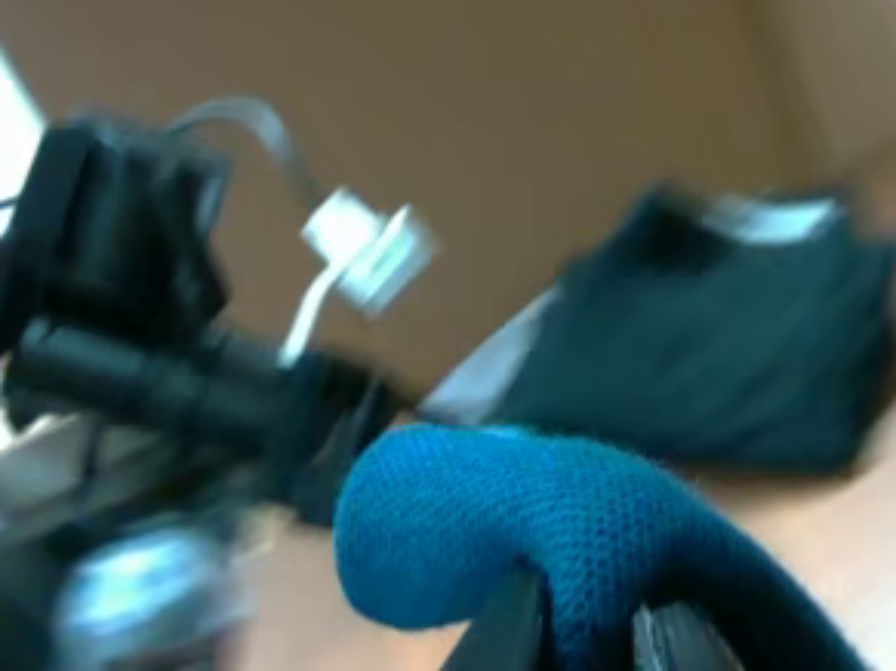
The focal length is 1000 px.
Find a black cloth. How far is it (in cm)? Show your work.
Location: (709, 361)
Opposite edges: (548, 312), (891, 349)
Size in pixels = √((891 − 548)² + (349 − 312)²) = 345 px
True size ≈ 26.5 cm
Distance = focal length × true size ÷ size in pixels = 1000 × 26.5 ÷ 345 = 76.8 cm
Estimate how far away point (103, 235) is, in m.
0.387
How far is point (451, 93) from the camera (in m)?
0.922
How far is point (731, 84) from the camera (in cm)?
104.3
